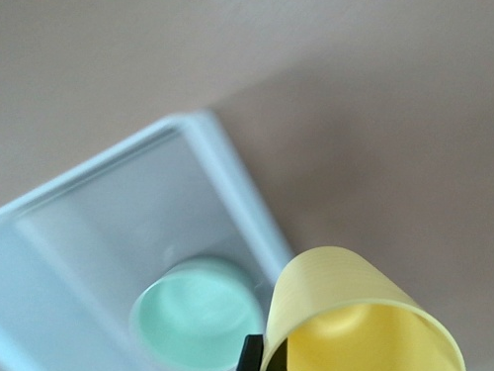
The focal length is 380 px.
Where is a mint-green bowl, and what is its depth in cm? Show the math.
Pixel: (193, 312)
Opposite edges: (161, 363), (238, 267)
Apparent size = √((238 - 161)² + (363 - 267)²) = 123 px
Physical size ≈ 13.6 cm
Distance = focal length · physical size / apparent size = 380 · 13.6 / 123 = 42.0 cm
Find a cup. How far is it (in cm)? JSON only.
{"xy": [366, 337], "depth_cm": 21.0}
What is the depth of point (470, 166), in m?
0.359
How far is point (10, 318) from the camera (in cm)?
41.0
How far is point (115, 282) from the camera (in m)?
0.399
